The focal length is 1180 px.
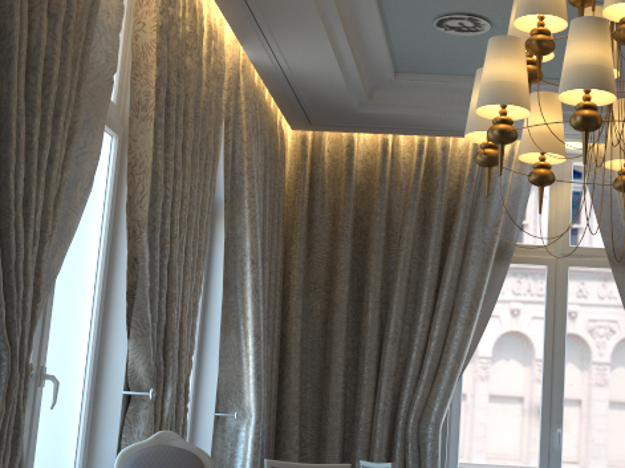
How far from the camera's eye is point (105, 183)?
727cm

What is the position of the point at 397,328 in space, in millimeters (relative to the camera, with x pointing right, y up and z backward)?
(756, -836, -10423)

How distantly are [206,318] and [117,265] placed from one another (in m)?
2.39

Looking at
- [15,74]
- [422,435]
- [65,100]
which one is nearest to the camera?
[15,74]

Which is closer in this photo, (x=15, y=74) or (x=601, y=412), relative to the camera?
(x=15, y=74)

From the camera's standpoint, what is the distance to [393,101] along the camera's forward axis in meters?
10.1

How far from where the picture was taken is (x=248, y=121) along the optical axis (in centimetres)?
919

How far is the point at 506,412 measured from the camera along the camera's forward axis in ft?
55.5

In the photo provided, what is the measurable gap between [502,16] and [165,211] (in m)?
2.93

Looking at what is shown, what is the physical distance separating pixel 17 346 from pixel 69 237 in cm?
88

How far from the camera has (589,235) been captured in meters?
17.2

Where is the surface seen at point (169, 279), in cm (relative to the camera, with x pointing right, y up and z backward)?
(-86, -27, -727)

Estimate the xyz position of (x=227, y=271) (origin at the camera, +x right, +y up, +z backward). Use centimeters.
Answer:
(-65, -29, -930)

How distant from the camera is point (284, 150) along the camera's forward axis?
1071 centimetres

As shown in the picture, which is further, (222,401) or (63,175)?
(222,401)

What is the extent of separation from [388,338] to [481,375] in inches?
276

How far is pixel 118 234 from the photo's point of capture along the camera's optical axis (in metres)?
7.31

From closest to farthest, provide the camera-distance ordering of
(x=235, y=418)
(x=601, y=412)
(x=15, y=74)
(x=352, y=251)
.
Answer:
(x=15, y=74) → (x=235, y=418) → (x=352, y=251) → (x=601, y=412)

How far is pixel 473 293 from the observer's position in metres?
10.3

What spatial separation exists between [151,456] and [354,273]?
15.9ft

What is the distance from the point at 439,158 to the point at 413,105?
87 cm

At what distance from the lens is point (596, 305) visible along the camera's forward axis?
1703cm
